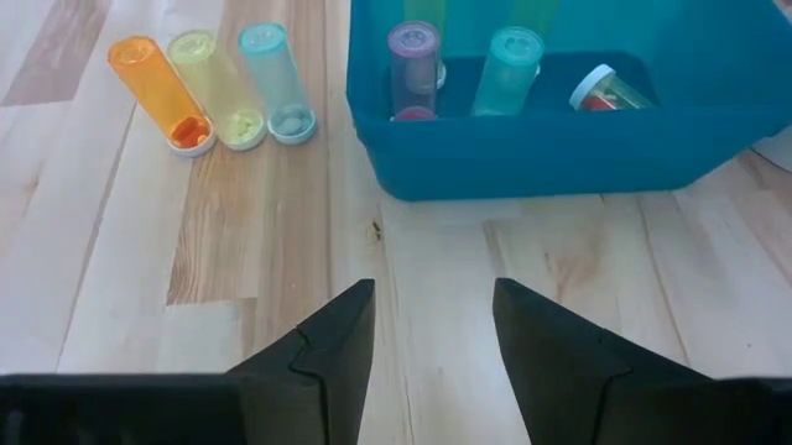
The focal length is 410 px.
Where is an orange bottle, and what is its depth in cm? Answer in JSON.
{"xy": [136, 57], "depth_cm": 18.2}
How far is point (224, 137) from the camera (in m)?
0.23
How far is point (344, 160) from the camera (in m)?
0.23
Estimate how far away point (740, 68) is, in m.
0.18
